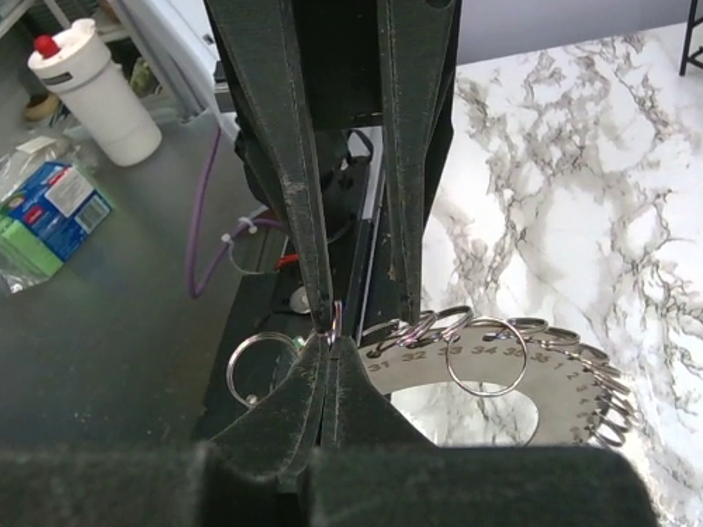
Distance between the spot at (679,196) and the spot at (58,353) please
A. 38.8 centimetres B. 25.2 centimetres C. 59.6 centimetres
C. 59.6 centimetres
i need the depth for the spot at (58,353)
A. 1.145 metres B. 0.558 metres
B. 0.558 metres
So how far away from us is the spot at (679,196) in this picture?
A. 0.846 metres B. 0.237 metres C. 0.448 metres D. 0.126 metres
C. 0.448 metres
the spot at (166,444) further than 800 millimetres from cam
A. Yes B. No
B. No
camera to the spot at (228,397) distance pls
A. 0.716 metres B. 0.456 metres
B. 0.456 metres
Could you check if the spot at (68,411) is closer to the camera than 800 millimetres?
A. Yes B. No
A. Yes
